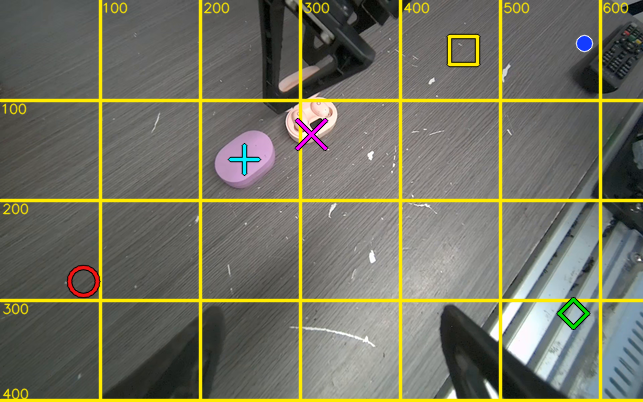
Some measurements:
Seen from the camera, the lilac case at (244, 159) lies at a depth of 0.217 m.
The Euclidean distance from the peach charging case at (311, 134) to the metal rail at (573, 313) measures 0.317 m.
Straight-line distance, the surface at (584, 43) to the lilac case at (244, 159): 0.528 m.
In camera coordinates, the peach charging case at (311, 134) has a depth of 0.242 m.
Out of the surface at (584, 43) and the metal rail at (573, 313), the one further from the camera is the surface at (584, 43).
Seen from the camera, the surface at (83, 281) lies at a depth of 0.201 m.
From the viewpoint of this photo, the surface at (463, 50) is 0.320 m away.
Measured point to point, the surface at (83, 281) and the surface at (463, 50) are 0.502 m apart.
